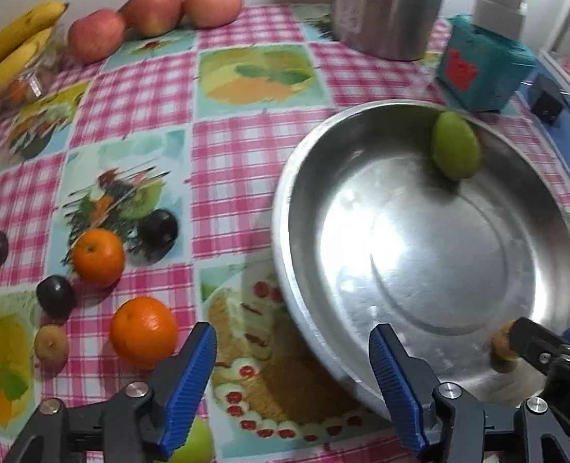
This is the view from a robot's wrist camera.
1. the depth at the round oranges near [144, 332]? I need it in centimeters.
Somewhere near 14.1 cm.
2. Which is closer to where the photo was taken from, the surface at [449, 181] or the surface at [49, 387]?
Should be the surface at [49, 387].
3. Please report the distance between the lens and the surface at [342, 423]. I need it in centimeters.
Its depth is about 15.0 cm.
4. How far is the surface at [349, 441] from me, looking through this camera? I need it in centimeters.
14.4 cm or so.
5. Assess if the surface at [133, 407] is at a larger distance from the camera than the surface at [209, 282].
no
